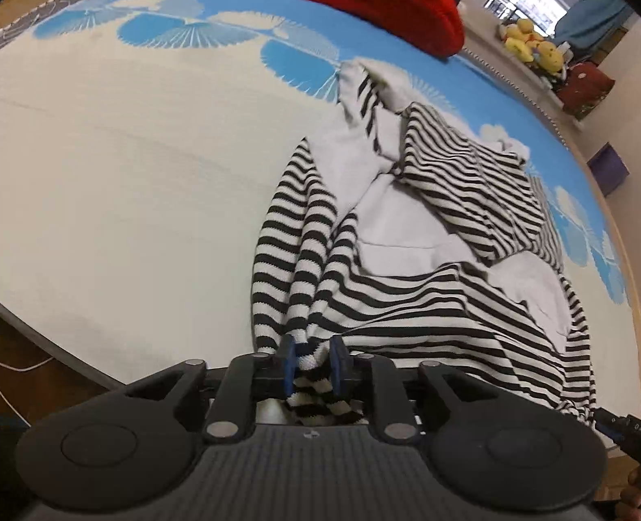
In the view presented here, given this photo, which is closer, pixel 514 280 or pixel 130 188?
pixel 130 188

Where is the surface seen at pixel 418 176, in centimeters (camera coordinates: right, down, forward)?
(10.5, -9.0, 30.4)

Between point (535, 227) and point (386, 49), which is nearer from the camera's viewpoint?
point (535, 227)

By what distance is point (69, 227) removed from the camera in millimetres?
184

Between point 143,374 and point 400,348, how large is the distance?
0.185 m

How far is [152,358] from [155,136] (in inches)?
8.51

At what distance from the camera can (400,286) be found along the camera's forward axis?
0.255 metres

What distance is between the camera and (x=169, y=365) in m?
0.173

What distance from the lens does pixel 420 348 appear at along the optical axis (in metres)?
0.224

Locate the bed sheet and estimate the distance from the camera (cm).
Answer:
(139, 179), 22.7 cm

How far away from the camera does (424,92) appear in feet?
1.750

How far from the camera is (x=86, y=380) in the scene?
0.498 ft

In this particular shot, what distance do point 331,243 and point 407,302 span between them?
0.081 m

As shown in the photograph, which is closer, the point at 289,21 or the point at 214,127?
the point at 214,127

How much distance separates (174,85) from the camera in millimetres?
298

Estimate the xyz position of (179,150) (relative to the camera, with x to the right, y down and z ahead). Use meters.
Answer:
(-0.136, -0.107, 0.256)

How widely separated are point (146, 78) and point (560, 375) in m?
0.671

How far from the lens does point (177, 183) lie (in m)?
0.239

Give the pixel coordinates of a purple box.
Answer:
(607, 170)
